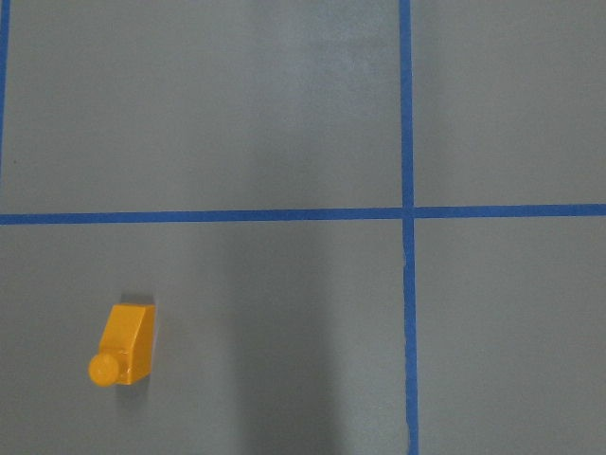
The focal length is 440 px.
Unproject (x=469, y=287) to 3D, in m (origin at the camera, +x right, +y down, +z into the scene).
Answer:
(0.142, 0.053, 0.378)

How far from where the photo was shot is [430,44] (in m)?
0.39

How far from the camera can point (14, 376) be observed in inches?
16.54

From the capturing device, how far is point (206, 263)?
40.5 cm

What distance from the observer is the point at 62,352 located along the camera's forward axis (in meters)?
0.42

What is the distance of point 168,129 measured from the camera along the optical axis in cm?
41.7

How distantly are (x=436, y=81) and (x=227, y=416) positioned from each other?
35.3 centimetres

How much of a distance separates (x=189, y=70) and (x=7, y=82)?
0.630 feet

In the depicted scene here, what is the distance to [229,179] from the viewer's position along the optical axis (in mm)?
407

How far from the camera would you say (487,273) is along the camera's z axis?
1.235 feet

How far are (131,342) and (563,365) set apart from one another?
365 millimetres

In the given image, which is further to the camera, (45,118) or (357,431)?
(45,118)

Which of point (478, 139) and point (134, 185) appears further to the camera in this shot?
point (134, 185)

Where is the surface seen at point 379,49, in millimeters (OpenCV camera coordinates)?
(68, -160, 398)

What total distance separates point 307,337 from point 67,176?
0.28 metres

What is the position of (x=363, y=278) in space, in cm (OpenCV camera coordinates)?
(5.2, 4.6, 38.8)

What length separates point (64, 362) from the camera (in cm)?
41.5

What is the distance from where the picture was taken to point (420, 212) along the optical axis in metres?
0.39

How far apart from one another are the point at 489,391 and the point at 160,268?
31.0 cm

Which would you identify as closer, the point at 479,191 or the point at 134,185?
the point at 479,191

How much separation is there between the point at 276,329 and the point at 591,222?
0.938 feet
